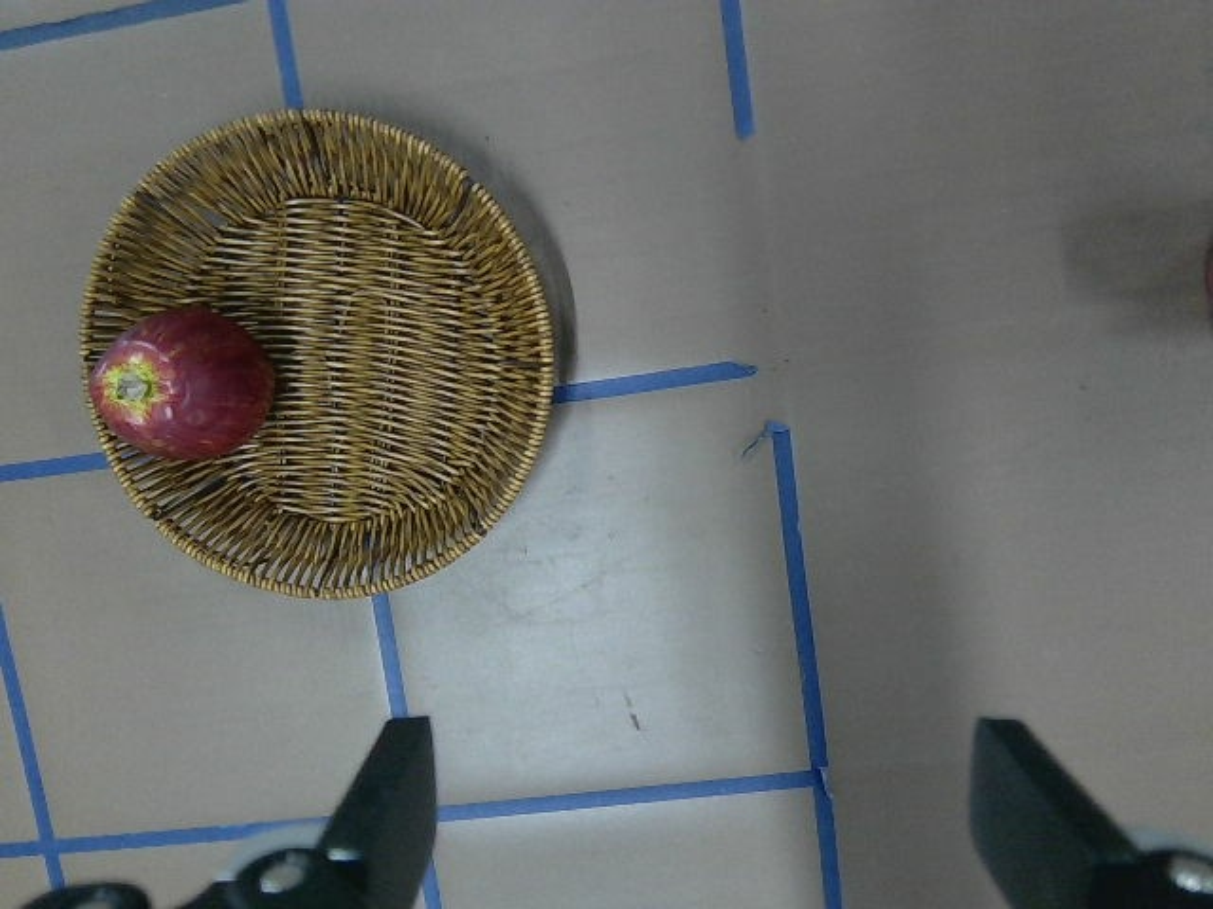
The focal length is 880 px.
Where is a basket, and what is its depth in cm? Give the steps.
Location: (385, 285)
Edge pixels: (317, 112), (317, 595)
Size in pixels = 595 − 112 = 483 px
Real size ≈ 25.0 cm
Distance = focal length × real size ÷ size in pixels = 880 × 25.0 ÷ 483 = 45.5 cm
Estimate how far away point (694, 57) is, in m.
0.462
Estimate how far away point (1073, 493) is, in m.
0.473
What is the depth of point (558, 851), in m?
0.518
